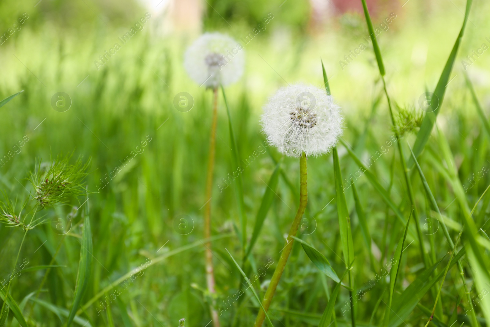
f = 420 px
How far is the green grass blade near (239, 178) from me, looking through this camera? Roughly is fine. Answer: 27 centimetres.
Determine whether the dandelion seed near (302, 120) is located at a distance greater than 50 centimetres from the camera. Write 1 for yes and 0 for no. Answer: 0
From the green grass blade near (239, 178), how far is the thin grass stalk near (406, 178)? Roughly is fine. Answer: 10 centimetres.
Can you see whether point (201, 66) or the thin grass stalk near (406, 178) is farther from the camera? Answer: Point (201, 66).
What distance is point (306, 103) from the camera at? Roughly is fine. Answer: 24 centimetres.
which is deeper point (321, 119) or point (214, 54) Answer: Point (214, 54).
